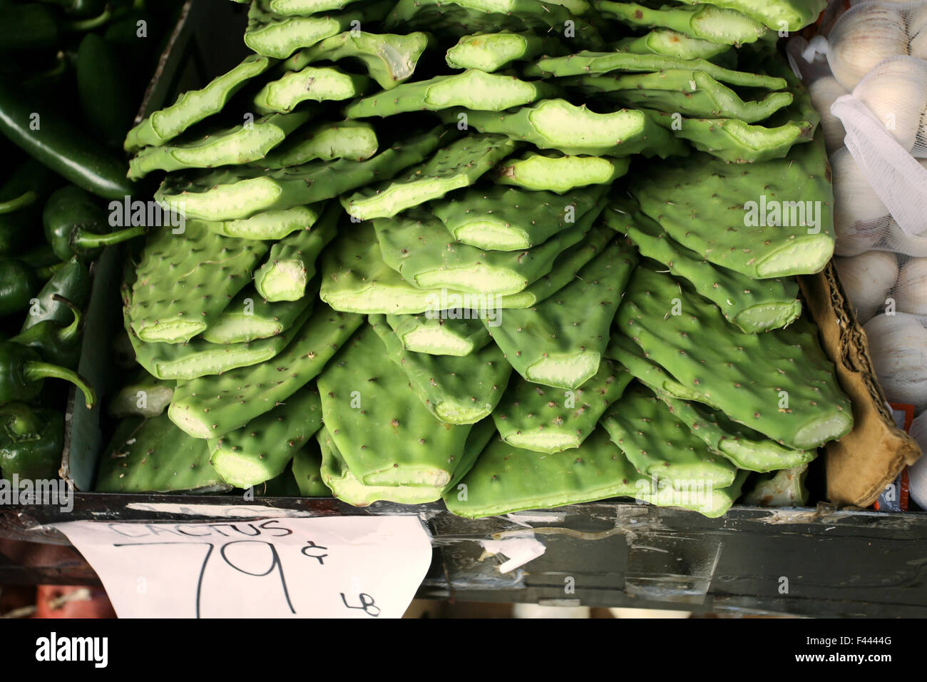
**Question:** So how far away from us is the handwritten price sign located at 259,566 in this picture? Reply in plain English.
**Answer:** The camera sees the handwritten price sign located at 259,566 at a depth of 23 inches.

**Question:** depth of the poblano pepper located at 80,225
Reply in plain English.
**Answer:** In this image, the depth of the poblano pepper located at 80,225 is roughly 24 inches.

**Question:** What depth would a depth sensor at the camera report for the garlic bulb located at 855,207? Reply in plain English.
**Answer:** In camera coordinates, the garlic bulb located at 855,207 has a depth of 22 inches.

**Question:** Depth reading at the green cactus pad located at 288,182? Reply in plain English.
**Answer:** The camera depth at the green cactus pad located at 288,182 is 20 inches.

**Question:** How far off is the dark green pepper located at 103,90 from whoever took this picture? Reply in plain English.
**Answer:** The range from the camera to the dark green pepper located at 103,90 is 27 inches.

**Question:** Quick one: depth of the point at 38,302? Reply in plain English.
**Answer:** From the lens, the point at 38,302 is about 24 inches away.

